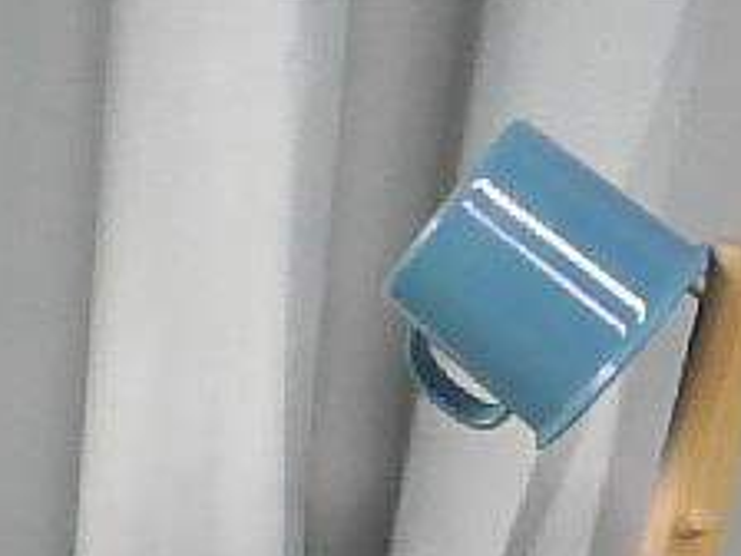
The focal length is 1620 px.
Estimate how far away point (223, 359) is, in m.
0.628
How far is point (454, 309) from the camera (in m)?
0.454
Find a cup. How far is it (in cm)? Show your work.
Location: (540, 279)
Edges: (430, 220), (623, 365)
Size in the image = √((623 - 430)² + (365 - 220)²) = 241 px
Actual size ≈ 6.6 cm
Depth = focal length × actual size / size in the image = 1620 × 6.6 / 241 = 44.4 cm
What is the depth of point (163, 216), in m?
0.617
